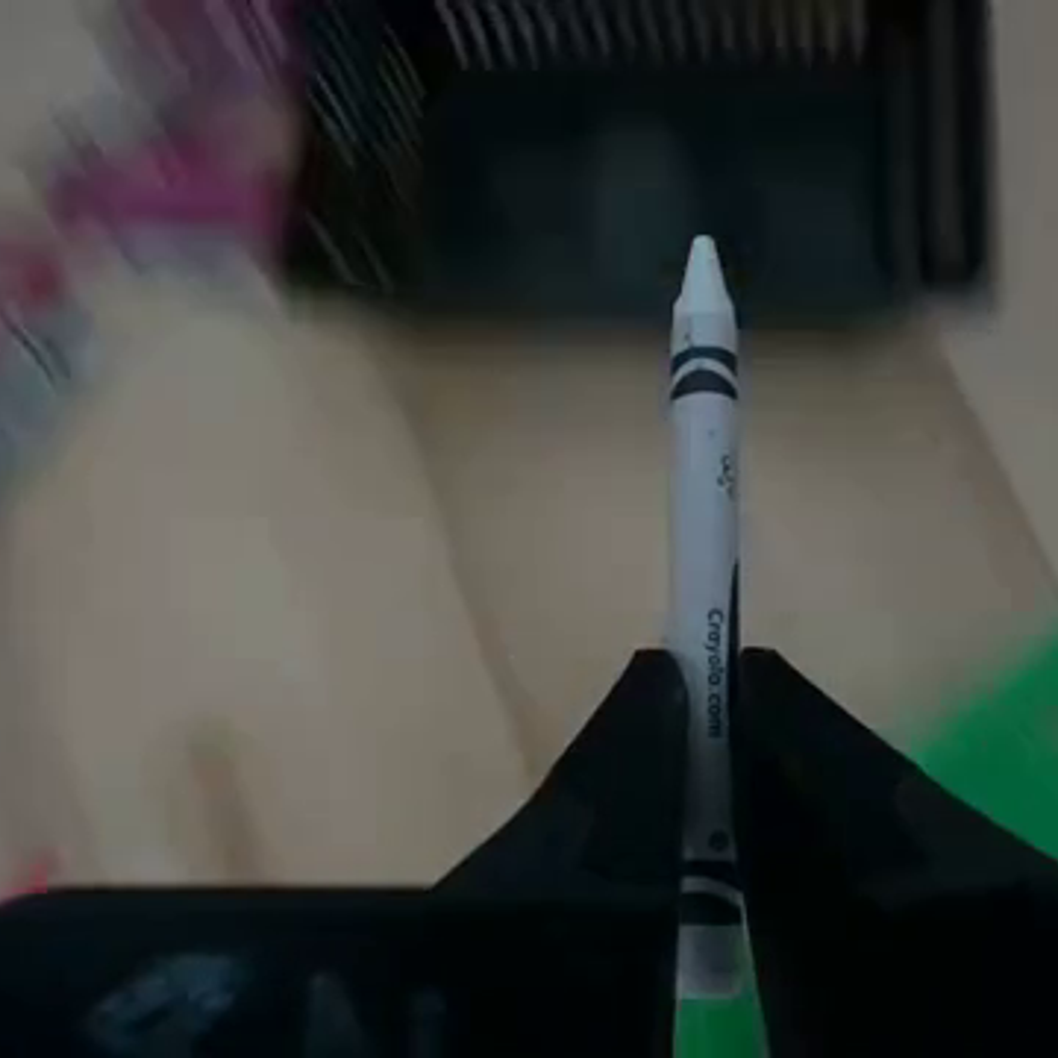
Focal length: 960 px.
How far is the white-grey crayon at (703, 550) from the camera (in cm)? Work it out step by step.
Physical size ≈ 9.2 cm
Endpoints: (701, 239), (708, 997)
Size in pixels = √((708 − 701)² + (997 − 239)²) = 758 px
Depth = focal length × physical size / size in pixels = 960 × 9.2 / 758 = 11.7 cm
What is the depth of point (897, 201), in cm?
24.3
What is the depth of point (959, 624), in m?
0.237
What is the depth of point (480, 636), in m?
0.246
